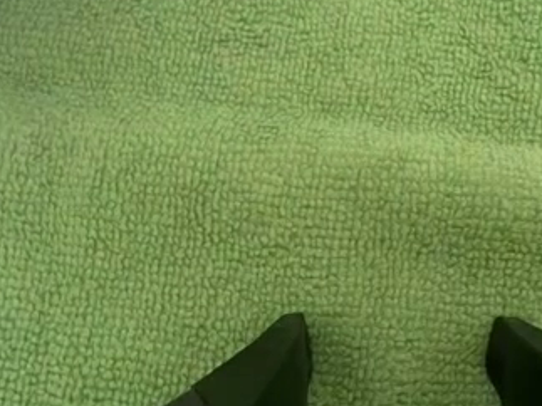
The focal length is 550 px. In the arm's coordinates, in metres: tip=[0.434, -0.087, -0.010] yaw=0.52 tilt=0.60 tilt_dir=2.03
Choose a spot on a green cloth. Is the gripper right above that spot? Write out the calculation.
Green cloth: pixel (158, 146)
Going straight down, the gripper lands at: (397, 355)
Offset right in the picture ~ -0.056 m
Offset up in the picture ~ 0.049 m
Picture right, in the arm's axes = (cos(yaw), sin(yaw)) = (cos(0.52), sin(0.52)) = (0.868, 0.497)
Picture up, in the arm's axes = (-sin(yaw), cos(yaw)) = (-0.497, 0.868)
Move = offset right * picture right + offset up * picture up = -0.056 * (0.868, 0.497) + 0.049 * (-0.497, 0.868) = (-0.073, 0.015) m
Goal = tip + move = (0.434, -0.087) + (-0.073, 0.015) = (0.361, -0.072) m
Length of the move = sqrt((-0.073)**2 + 0.015**2) = 0.075 m
Lined up (within 0.02 m)? 0.075 >= 0.02, so no
